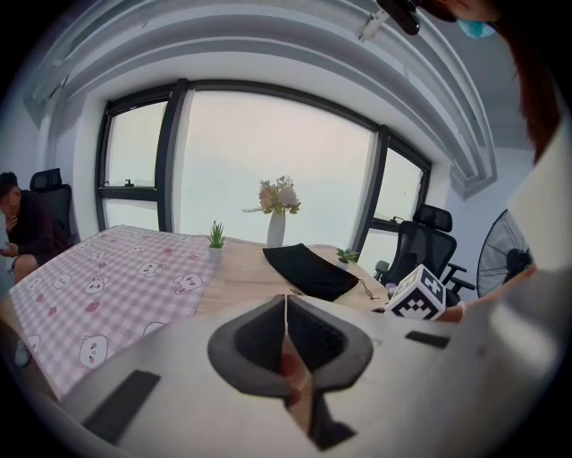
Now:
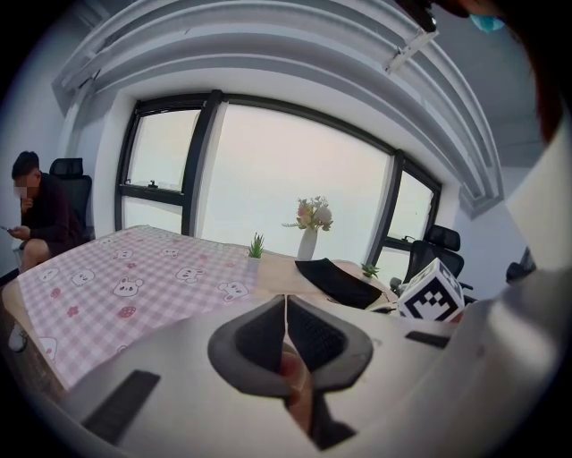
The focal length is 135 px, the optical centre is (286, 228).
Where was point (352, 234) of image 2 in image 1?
[335, 217]
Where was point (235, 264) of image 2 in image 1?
[198, 255]
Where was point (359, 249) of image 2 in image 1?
[345, 231]
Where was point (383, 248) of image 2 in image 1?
[370, 229]
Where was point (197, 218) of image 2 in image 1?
[173, 212]
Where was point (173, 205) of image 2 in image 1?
[149, 201]
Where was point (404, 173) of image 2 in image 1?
[389, 150]
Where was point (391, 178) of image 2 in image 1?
[375, 156]
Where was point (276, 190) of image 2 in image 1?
[250, 176]
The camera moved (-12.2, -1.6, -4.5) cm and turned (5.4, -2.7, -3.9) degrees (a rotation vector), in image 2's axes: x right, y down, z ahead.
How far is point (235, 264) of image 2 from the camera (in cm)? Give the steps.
Match in image 1: (198, 255)
Lens distortion: too large to triangulate
Depth ~ 51.6 cm
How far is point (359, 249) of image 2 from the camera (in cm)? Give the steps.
Match in image 1: (345, 231)
Lens distortion: too large to triangulate
Depth ~ 122.5 cm
